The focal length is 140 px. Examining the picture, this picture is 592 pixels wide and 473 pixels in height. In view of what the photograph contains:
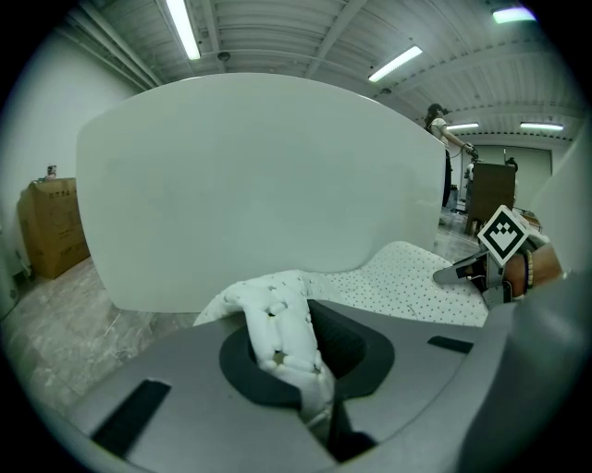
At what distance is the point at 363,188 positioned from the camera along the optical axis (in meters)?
0.34

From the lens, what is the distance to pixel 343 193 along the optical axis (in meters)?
0.33

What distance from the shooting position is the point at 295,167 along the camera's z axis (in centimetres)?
28.4

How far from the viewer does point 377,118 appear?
28.7cm

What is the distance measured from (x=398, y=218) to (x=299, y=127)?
1.322 ft

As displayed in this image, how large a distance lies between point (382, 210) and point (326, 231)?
191mm

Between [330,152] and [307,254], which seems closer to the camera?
[330,152]

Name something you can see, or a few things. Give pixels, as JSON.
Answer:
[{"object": "mat", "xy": [407, 278]}]

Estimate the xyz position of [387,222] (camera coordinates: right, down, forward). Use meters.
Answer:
(0.275, -0.038, 0.397)

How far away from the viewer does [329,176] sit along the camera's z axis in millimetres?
304

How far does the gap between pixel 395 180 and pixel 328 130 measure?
0.818 ft

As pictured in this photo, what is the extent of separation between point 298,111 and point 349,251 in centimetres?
38.0

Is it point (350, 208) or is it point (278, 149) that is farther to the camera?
point (350, 208)

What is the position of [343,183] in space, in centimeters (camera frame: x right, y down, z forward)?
(10.6, -12.3, 31.7)

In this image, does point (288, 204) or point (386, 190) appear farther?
point (386, 190)

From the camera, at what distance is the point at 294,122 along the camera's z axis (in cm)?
25.9

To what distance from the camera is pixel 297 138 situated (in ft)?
0.89

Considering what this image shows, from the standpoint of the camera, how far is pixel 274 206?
302 mm
